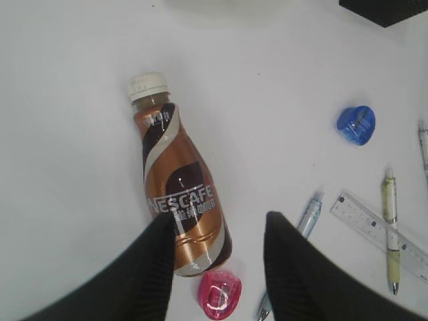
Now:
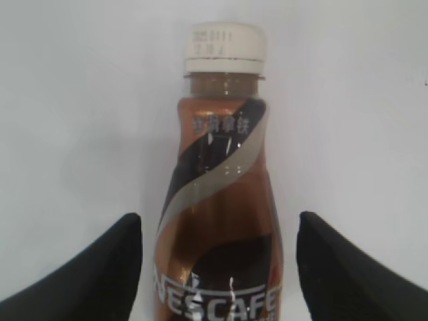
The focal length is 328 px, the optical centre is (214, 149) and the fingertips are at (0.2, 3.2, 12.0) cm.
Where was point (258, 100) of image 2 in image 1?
[170, 103]
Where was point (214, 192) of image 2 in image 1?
[163, 150]
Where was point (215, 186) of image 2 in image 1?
[163, 147]
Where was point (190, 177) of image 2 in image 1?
[150, 148]
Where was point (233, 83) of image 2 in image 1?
[155, 98]
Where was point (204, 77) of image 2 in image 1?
[141, 100]
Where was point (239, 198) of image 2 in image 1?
[176, 148]
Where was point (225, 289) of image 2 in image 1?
[184, 189]
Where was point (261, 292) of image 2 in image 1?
[202, 187]
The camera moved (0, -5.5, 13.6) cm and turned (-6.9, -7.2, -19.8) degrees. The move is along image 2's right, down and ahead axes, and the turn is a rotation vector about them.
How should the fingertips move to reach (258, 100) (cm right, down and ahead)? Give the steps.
In image 1: (170, 103)
Lens distortion: small
Corrected for the turn = (170, 103) rotated by (6.9, 7.2, 19.8) degrees = (235, 57)
Parallax in y = 57 - 100 = -43 px
Pixels from centre = 57 - 149 = -92 px
Depth = (focal length * move down - pixels from centre * move ahead) / parallax = (328 * (-5.5) - (-92) * 13.6) / (-43) = (-1804 - (-1251.2)) / (-43) = -552.8 / (-43) = 12.9 cm
Right of the camera = (x - centre x) * depth / focal length = (258 - 214) * 12.9 / 328 = 1.7 cm
Down from the camera = (y - centre y) * depth / focal length = (100 - 149) * 12.9 / 328 = -1.9 cm
From the fingertips = (right, down, depth) - fingertips = (1.7, -1.9, 12.9) - (0.2, 3.2, 12.0) = (1.5, -5.1, 0.9) cm
If I closed now, would that point be between the fingertips? no
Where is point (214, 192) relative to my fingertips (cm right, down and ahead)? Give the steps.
In image 1: (163, 150)
Lens distortion: small
Corrected for the turn = (163, 150) rotated by (6.9, 7.2, 19.8) degrees = (213, 101)
Parallax in y = 101 - 192 = -91 px
Pixels from centre = 101 - 149 = -48 px
Depth = (focal length * move down - pixels from centre * move ahead) / parallax = (328 * (-5.5) - (-48) * 13.6) / (-91) = (-1804 - (-652.8)) / (-91) = -1151.2 / (-91) = 12.7 cm
Right of the camera = (x - centre x) * depth / focal length = (214 - 214) * 12.7 / 328 = 0.0 cm
Down from the camera = (y - centre y) * depth / focal length = (192 - 149) * 12.7 / 328 = 1.7 cm
From the fingertips = (right, down, depth) - fingertips = (0.0, 1.7, 12.7) - (0.2, 3.2, 12.0) = (-0.2, -1.5, 0.7) cm
If I closed now, would that point be between the fingertips? maybe
